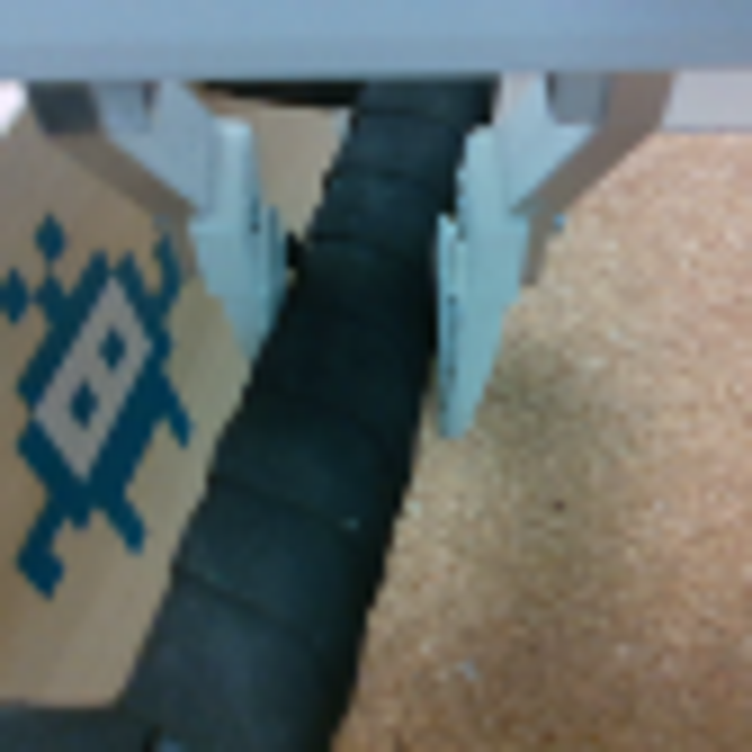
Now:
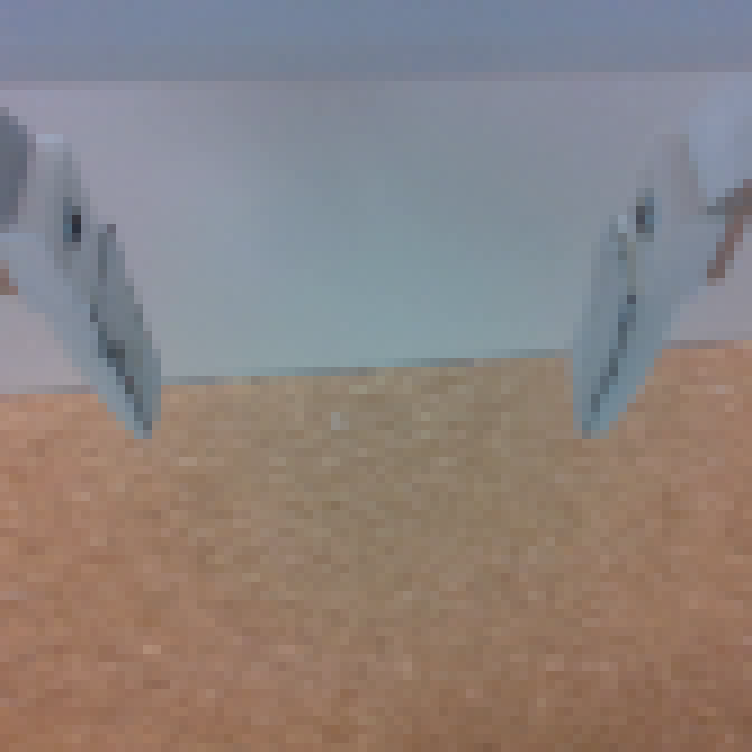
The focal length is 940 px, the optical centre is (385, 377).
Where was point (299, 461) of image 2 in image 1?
out of view
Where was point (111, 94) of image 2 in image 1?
out of view
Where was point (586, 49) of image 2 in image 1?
out of view
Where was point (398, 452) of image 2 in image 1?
out of view
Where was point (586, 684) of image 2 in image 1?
out of view
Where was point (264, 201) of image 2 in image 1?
out of view
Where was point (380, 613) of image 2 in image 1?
out of view
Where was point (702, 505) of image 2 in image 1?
out of view
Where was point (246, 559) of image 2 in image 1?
out of view
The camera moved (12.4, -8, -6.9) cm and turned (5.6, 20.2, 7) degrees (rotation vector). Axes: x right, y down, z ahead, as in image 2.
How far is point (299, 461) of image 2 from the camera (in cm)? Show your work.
Match in image 1: out of view, so can't triangulate
Depth by eye ≈ 48.3 cm
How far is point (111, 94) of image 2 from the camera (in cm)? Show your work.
Match in image 1: out of view, so can't triangulate
Depth by eye ≈ 41.3 cm
